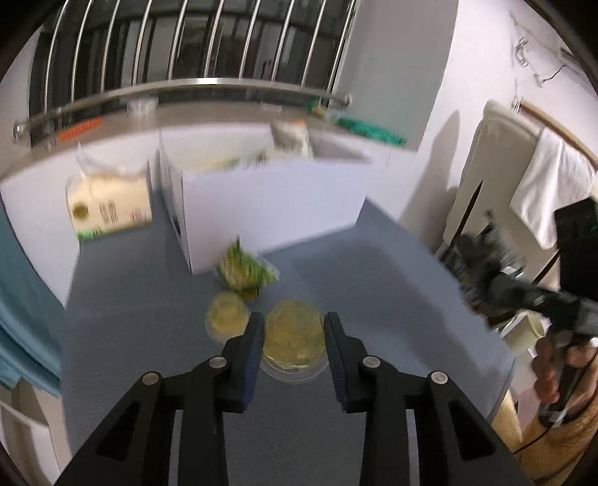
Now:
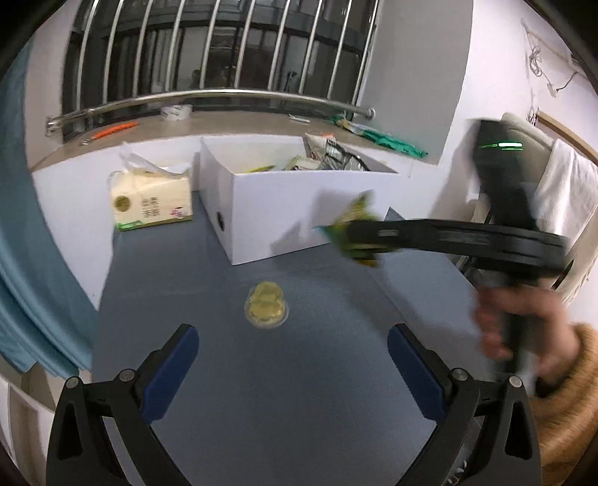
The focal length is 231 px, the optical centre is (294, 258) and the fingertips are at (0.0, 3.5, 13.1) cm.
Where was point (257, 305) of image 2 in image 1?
[217, 318]
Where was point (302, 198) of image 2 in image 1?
[263, 193]
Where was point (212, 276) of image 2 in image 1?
[170, 288]
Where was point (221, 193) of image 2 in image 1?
[175, 195]
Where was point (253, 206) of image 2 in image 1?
[208, 209]
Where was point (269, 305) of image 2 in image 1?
[229, 317]
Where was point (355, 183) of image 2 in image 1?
[324, 175]
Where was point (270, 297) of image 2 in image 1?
[230, 308]
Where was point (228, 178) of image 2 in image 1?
[179, 179]
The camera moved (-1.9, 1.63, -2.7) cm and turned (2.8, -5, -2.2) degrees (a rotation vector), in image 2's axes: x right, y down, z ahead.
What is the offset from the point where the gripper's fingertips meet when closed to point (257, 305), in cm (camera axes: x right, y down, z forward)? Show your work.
Match in image 1: (217, 318)
Lens distortion: too large to triangulate
Estimated depth ≈ 23.0 cm
Right of the camera ≈ -3.8 cm
Down from the camera ≈ 4.8 cm
From the fingertips = (right, down, depth) - fingertips = (-3.8, 4.8, 23.0) - (0.0, 3.5, 13.1) = (-3.8, 1.3, 9.9) cm
Would closing now pinch that exact spot? no
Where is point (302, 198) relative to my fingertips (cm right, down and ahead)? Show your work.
Match in image 1: (263, 193)
Lens distortion: too large to triangulate
Estimated depth ≈ 26.8 cm
Right of the camera ≈ 1.0 cm
Down from the camera ≈ -7.2 cm
From the fingertips = (right, down, depth) - fingertips = (1.0, -7.2, 26.8) - (0.0, 3.5, 13.1) = (1.0, -10.7, 13.7) cm
Would closing now pinch that exact spot? no
